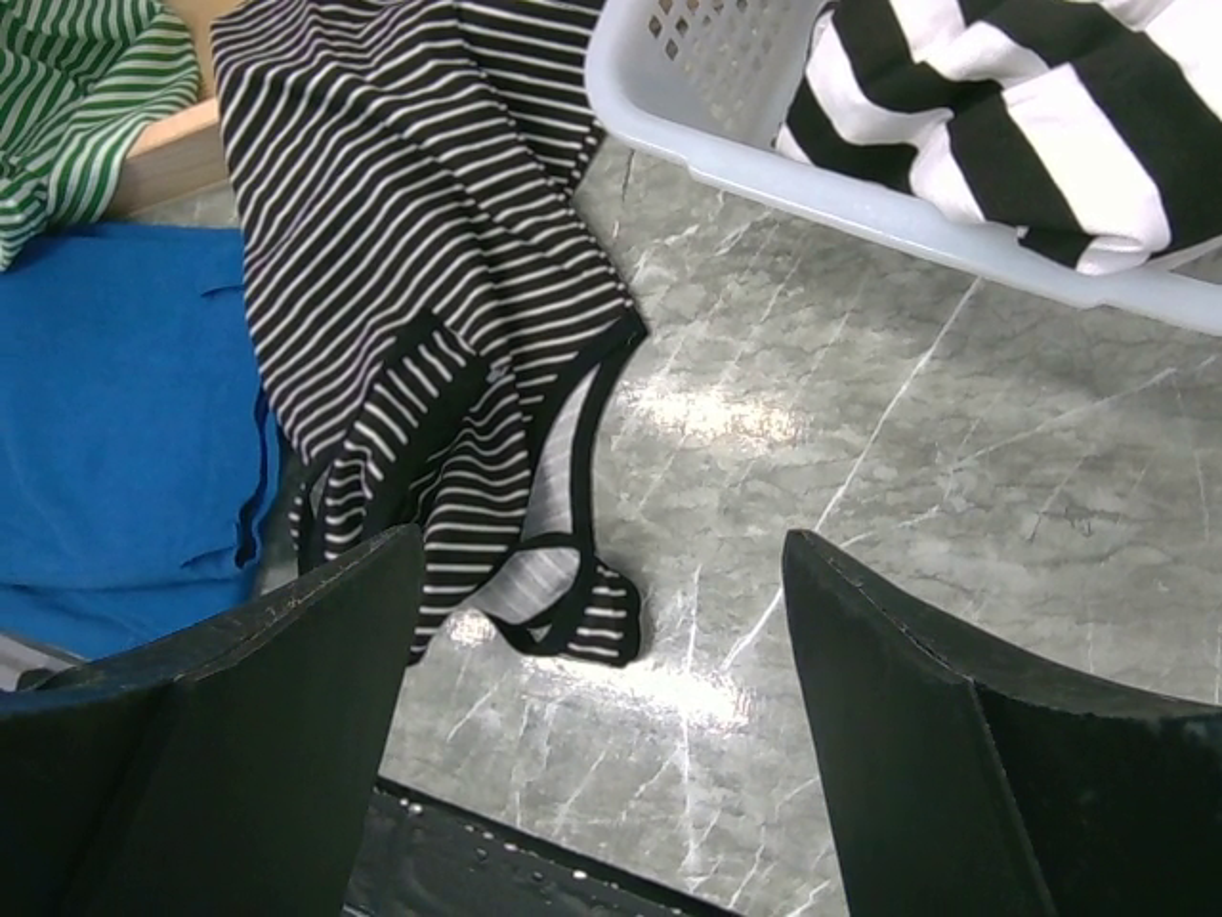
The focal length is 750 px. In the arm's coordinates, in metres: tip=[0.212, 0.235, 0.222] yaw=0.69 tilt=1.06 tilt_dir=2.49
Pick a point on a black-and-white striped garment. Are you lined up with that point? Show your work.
Black-and-white striped garment: at (337, 128)
Spot straight below the gripper: (792, 556)
Gap right in the image ≈ -0.212 m
Gap up in the image ≈ 0.216 m
Image right, in the arm's axes = (cos(yaw), sin(yaw)) = (cos(0.69), sin(0.69)) = (0.771, 0.637)
Image up, in the arm's axes = (-sin(yaw), cos(yaw)) = (-0.637, 0.771)
Move = gap right · image right + gap up · image up = -0.212 · (0.771, 0.637) + 0.216 · (-0.637, 0.771) = (-0.301, 0.031) m
Target = tip + move = (0.212, 0.235) + (-0.301, 0.031) = (-0.089, 0.266) m
Length of the move = √((-0.301)² + 0.031²) = 0.303 m
Lined up (within 0.02 m)? 0.303 ≥ 0.02, so no
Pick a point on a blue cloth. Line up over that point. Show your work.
Blue cloth: at (138, 428)
Spot straight below the gripper: (792, 556)
Gap right in the image ≈ -0.389 m
Gap up in the image ≈ 0.076 m
Image right, in the arm's axes = (cos(yaw), sin(yaw)) = (cos(0.69), sin(0.69)) = (0.771, 0.637)
Image up, in the arm's axes = (-sin(yaw), cos(yaw)) = (-0.637, 0.771)
Move = gap right · image right + gap up · image up = -0.389 · (0.771, 0.637) + 0.076 · (-0.637, 0.771) = (-0.348, -0.189) m
Target = tip + move = (0.212, 0.235) + (-0.348, -0.189) = (-0.136, 0.046) m
Length of the move = √((-0.348)² + (-0.189)²) = 0.396 m
Lined up to begin with (within 0.02 m)? 0.396 ≥ 0.02, so no
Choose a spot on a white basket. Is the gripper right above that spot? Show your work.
White basket: at (690, 77)
Spot straight below the gripper: (792, 556)
Gap right in the image ≈ -0.026 m
Gap up in the image ≈ 0.203 m
Image right, in the arm's axes = (cos(yaw), sin(yaw)) = (cos(0.69), sin(0.69)) = (0.771, 0.637)
Image up, in the arm's axes = (-sin(yaw), cos(yaw)) = (-0.637, 0.771)
Move = gap right · image right + gap up · image up = -0.026 · (0.771, 0.637) + 0.203 · (-0.637, 0.771) = (-0.149, 0.140) m
Target = tip + move = (0.212, 0.235) + (-0.149, 0.140) = (0.063, 0.375) m
Length of the move = √((-0.149)² + 0.140²) = 0.204 m
Lined up (within 0.02 m)? 0.204 ≥ 0.02, so no
